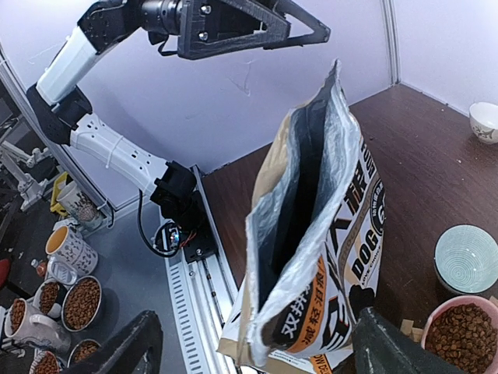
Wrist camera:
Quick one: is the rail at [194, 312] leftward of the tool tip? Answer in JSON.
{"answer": true}
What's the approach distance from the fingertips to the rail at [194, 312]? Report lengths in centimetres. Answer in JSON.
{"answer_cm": 23.1}
